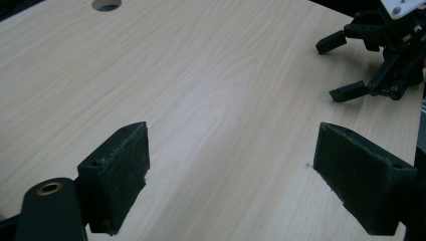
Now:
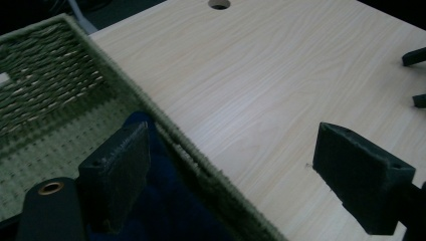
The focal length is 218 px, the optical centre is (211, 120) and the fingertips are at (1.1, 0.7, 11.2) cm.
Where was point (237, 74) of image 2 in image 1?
[127, 96]
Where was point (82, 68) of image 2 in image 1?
out of view
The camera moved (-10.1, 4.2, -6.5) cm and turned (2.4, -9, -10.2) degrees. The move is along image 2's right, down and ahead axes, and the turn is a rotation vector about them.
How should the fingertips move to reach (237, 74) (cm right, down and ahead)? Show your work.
Match in image 1: (127, 96)
Lens distortion: small
Corrected for the turn = (127, 96) rotated by (-2.4, 9, 10.2) degrees = (169, 95)
Parallax in x = 169 − 237 = -68 px
Pixels from centre = 169 − 211 = -42 px
Depth = (focal length × move right − pixels from centre × move ahead) ÷ parallax = (218 × (-10.1) − (-42) × (-6.5)) ÷ (-68) = (-2201.8 − 273) ÷ (-68) = -2474.8 ÷ (-68) = 36.4 cm
Right of the camera = (x − centre x) × depth ÷ focal length = (237 − 211) × 36.4 ÷ 218 = 4.3 cm
Down from the camera = (y − centre y) × depth ÷ focal length = (74 − 120) × 36.4 ÷ 218 = -7.7 cm
From the fingertips = (right, down, depth) − fingertips = (4.3, -7.7, 36.4) − (1.1, 0.7, 11.2) = (3.2, -8.4, 25.2) cm
Between the fingers? no
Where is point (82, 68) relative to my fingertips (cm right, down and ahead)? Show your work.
Match in image 1: out of view, so can't triangulate
Estimated depth ≈ 29.2 cm
Right of the camera = (x − centre x) × depth ÷ focal length = (82 − 211) × 29.2 ÷ 218 = -17.3 cm
Down from the camera = (y − centre y) × depth ÷ focal length = (68 − 120) × 29.2 ÷ 218 = -7.0 cm
From the fingertips = (right, down, depth) − fingertips = (-17.3, -7.0, 29.2) − (1.1, 0.7, 11.2) = (-18.4, -7.7, 18.0) cm
Between the fingers? no
